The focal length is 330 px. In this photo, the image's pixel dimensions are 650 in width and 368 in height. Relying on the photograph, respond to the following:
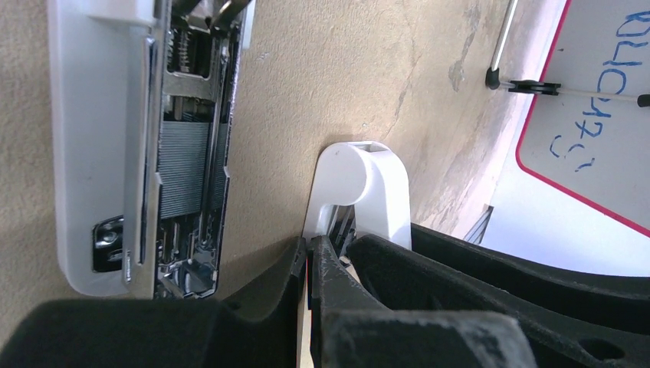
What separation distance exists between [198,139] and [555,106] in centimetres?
42.0

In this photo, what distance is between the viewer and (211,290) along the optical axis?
0.076 m

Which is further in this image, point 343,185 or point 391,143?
point 391,143

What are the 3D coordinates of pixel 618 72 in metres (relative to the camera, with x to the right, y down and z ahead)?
(0.265, -0.106, 0.300)

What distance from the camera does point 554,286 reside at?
11.8cm

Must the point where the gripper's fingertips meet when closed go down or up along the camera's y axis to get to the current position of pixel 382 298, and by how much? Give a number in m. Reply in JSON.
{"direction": "down", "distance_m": 0.018}

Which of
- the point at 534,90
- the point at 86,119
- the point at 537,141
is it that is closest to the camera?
the point at 86,119

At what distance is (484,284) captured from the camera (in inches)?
4.34

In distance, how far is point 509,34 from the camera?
12.22 inches

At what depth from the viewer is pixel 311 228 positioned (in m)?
0.149

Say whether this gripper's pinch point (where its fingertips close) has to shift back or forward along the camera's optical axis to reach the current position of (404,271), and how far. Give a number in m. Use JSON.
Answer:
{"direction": "back", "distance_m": 0.030}

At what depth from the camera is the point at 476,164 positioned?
39.2cm

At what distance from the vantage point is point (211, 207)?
0.072 metres

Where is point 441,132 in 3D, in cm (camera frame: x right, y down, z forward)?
(8.7, -4.3, 25.6)

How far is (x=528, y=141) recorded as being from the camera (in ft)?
1.330

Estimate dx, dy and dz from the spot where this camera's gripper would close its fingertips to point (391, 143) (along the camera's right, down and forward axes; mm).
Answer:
(44, -50, 45)

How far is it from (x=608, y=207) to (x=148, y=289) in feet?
1.282

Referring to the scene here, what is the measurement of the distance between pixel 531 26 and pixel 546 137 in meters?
0.127

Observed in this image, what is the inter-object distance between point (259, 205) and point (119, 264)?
0.053 metres

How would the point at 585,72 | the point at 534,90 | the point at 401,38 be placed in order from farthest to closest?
1. the point at 534,90
2. the point at 585,72
3. the point at 401,38

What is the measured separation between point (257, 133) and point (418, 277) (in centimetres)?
7.4

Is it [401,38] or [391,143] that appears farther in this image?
[391,143]

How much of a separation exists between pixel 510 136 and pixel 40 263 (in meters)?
0.582

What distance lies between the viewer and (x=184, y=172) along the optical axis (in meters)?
0.064

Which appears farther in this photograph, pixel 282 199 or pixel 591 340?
pixel 282 199

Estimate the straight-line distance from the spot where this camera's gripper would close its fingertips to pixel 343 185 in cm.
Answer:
3.2

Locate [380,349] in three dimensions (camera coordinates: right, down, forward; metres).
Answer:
(0.005, 0.015, 0.031)
